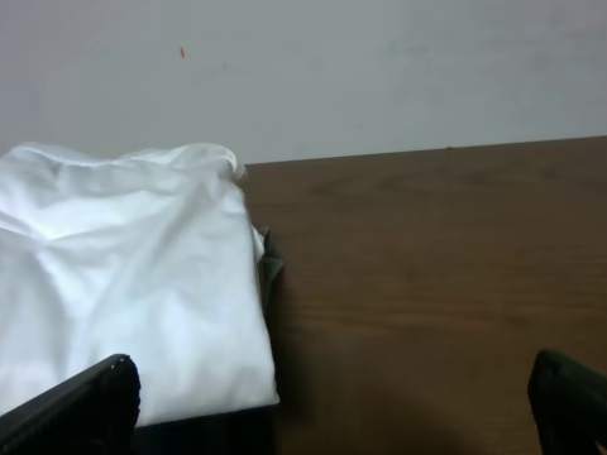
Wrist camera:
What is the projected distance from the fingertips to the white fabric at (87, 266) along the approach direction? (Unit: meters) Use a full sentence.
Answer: Only counting the approach direction, the white fabric is forward of the fingertip plane by 0.117 m.
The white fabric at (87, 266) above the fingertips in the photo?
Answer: Yes.
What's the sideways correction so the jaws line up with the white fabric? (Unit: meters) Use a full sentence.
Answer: I need to move sideways to line up with the white fabric, and the move is 0.127 m left.
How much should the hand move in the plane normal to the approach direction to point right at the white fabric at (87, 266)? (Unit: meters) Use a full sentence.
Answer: The sideways and vertical offset from the gripper's axis to the white fabric at (87, 266) is 0.127 m left and 0.042 m down.
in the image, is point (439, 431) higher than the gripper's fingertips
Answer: No.
